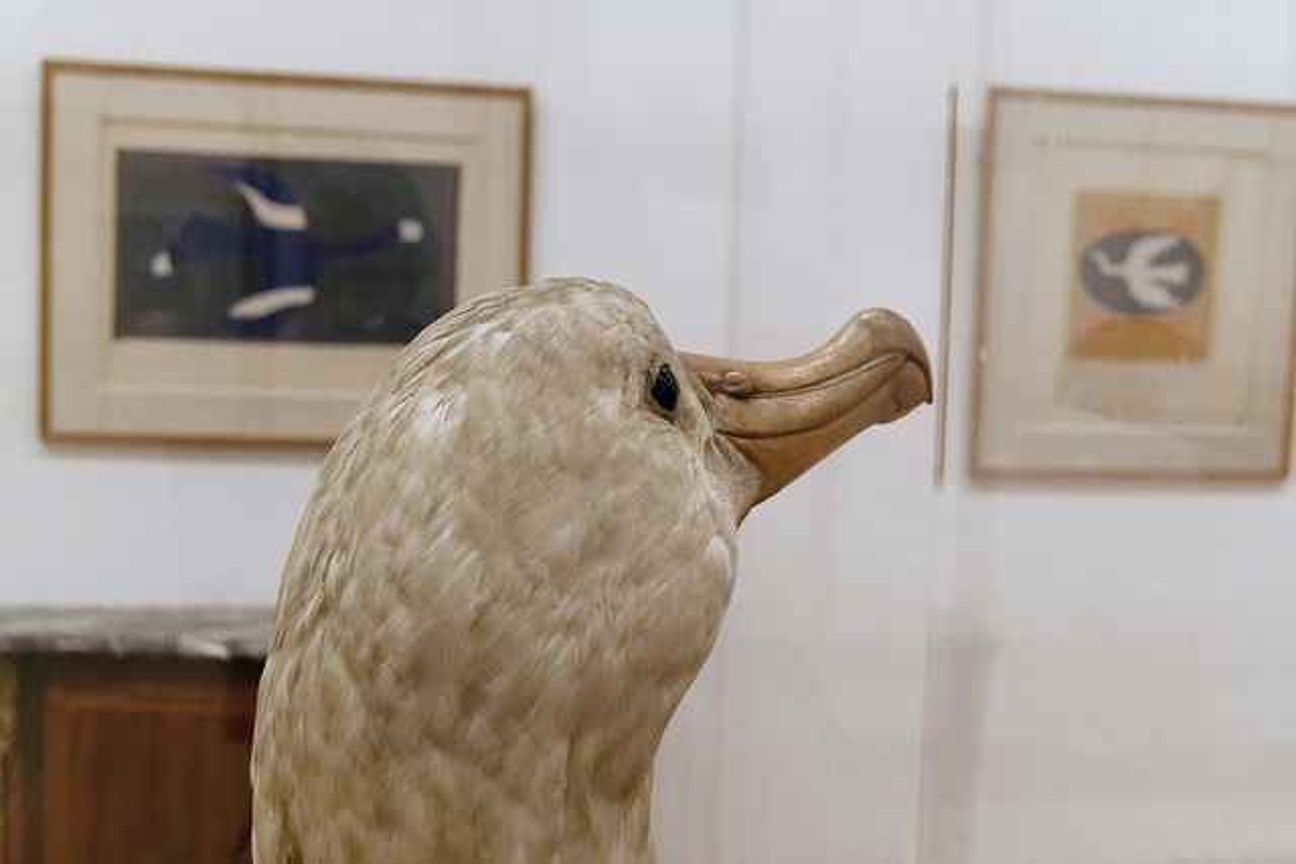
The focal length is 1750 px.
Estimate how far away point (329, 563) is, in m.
2.052
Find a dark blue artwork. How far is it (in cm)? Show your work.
Pixel: (282, 247)
Endpoints: (120, 247), (452, 251)
Apparent span = √((452 − 120)² + (251 − 247)²) = 332 px
Real span ≈ 55.6 cm
Distance from the camera = focal length × real span / apparent span = 1750 × 55.6 / 332 = 293.1 cm
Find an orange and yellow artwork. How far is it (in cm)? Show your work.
Pixel: (1141, 276)
Endpoints: (1132, 359), (1149, 195)
Apparent span = √((1149 − 1132)² + (359 − 195)²) = 165 px
Real span ≈ 25.6 cm
Distance from the camera = focal length × real span / apparent span = 1750 × 25.6 / 165 = 271.5 cm
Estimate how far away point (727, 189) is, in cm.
305.4
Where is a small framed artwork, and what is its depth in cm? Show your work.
Pixel: (260, 243)
Endpoints: (45, 308), (527, 162)
Apparent span = √((527 − 45)² + (308 − 162)²) = 504 px
Real span ≈ 84.0 cm
Distance from the camera = focal length × real span / apparent span = 1750 × 84.0 / 504 = 291.7 cm
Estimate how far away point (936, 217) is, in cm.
301.0
